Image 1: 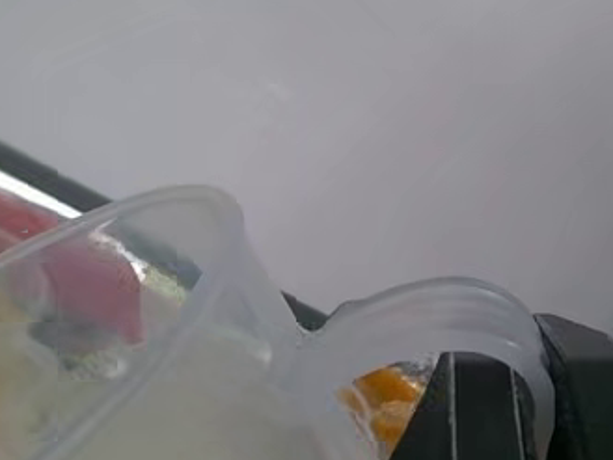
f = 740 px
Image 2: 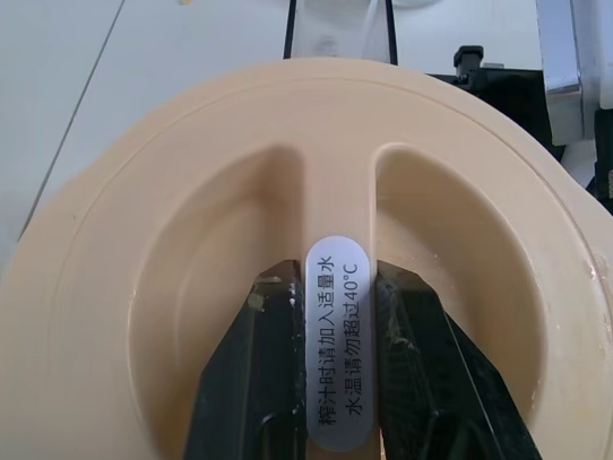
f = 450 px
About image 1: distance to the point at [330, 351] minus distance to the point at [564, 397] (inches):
1.1
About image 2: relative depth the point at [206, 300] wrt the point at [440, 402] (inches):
1.8
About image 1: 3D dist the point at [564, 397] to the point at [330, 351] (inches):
1.4
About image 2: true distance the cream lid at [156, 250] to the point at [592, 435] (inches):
3.7
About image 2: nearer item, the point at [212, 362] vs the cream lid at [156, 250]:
point at [212, 362]
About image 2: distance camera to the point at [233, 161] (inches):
4.1
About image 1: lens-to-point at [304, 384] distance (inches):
3.8
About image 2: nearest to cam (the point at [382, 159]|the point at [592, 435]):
point at [592, 435]
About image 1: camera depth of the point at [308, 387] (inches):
3.8
